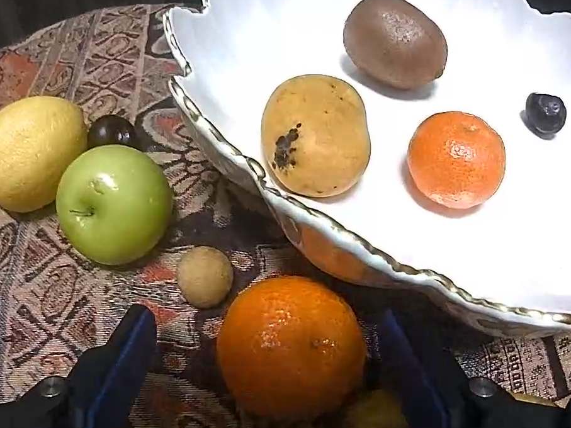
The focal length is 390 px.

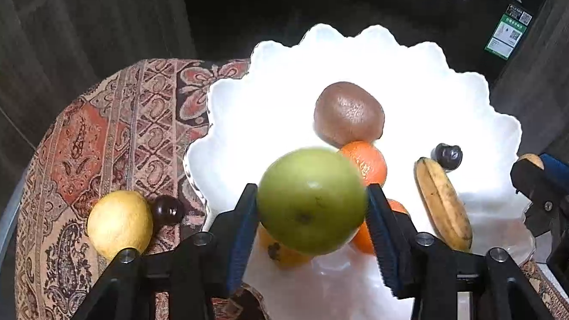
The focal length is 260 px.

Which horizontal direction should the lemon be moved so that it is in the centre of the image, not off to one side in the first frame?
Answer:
right
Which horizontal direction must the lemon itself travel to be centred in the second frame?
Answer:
right
